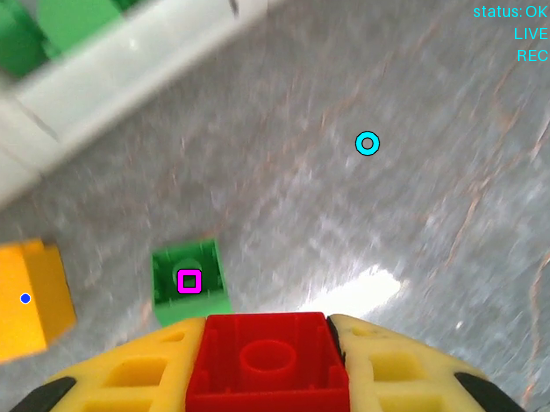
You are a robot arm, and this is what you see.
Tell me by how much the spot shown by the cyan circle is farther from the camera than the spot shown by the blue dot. 0.061 m
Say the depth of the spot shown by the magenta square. 0.154 m
